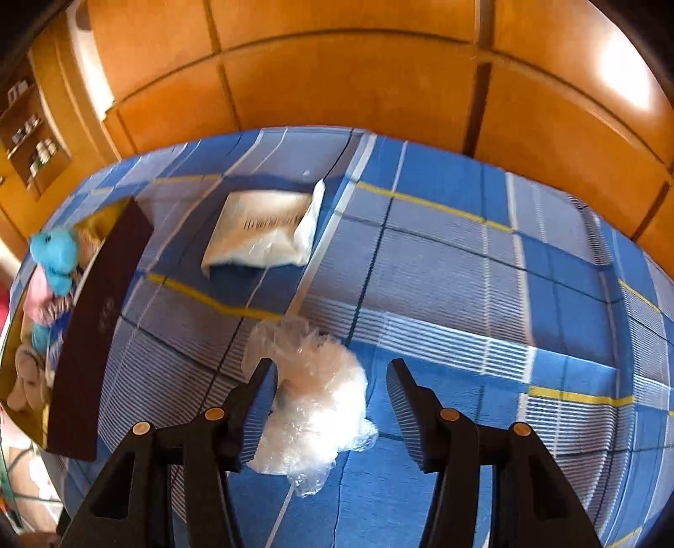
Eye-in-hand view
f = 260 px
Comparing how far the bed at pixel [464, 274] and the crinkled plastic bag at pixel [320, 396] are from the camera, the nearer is the crinkled plastic bag.
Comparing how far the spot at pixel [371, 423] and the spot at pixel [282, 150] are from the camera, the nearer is the spot at pixel [371, 423].
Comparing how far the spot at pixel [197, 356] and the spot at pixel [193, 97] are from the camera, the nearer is the spot at pixel [197, 356].
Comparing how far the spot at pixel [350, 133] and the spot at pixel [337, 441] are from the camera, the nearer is the spot at pixel [337, 441].
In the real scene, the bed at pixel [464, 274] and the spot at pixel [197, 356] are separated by 8.2 in, point to point.
